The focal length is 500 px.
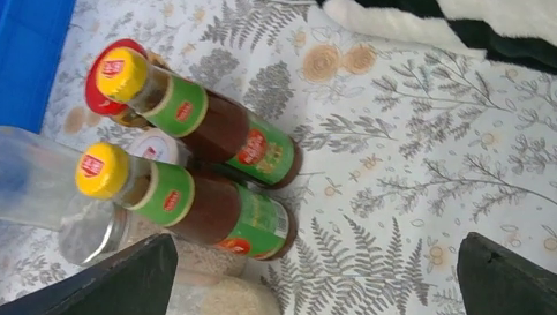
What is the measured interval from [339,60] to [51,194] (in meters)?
0.267

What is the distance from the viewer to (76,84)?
2.261 feet

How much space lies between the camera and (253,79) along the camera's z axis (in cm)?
51.9

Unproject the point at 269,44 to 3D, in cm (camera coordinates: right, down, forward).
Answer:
(-0.8, -11.6, 52.2)

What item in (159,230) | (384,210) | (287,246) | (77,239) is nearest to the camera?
(77,239)

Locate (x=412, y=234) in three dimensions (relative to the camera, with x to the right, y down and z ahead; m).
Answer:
(0.103, 0.059, 0.374)

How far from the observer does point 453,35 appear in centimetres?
35.2

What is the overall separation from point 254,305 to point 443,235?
15.4cm

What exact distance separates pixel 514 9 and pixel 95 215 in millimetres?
294

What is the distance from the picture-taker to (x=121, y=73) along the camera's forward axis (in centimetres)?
31.0

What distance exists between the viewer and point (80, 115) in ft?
2.170

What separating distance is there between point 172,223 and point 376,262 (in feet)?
0.522

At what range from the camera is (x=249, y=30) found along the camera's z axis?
544 mm

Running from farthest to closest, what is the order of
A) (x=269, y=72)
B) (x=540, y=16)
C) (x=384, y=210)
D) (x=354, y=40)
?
(x=269, y=72)
(x=354, y=40)
(x=384, y=210)
(x=540, y=16)

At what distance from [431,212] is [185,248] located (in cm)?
19.1

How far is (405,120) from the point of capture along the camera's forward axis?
0.408 metres

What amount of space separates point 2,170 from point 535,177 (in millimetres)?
372

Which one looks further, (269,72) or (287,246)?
(269,72)

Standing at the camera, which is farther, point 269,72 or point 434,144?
point 269,72

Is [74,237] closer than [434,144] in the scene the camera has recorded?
Yes

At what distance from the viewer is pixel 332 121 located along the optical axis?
44.8 centimetres

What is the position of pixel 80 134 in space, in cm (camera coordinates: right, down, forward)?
(-24.8, -2.8, 64.9)

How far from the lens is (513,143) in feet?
1.162
